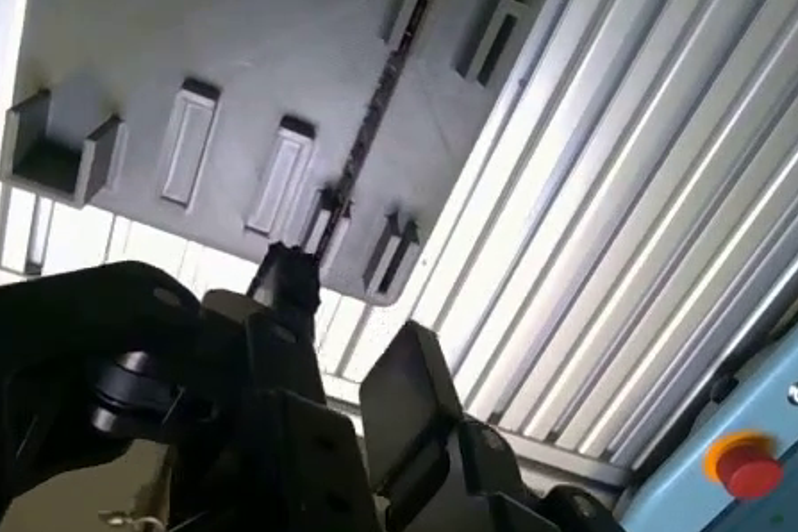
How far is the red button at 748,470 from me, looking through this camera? 36.6 cm
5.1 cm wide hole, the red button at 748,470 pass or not Yes
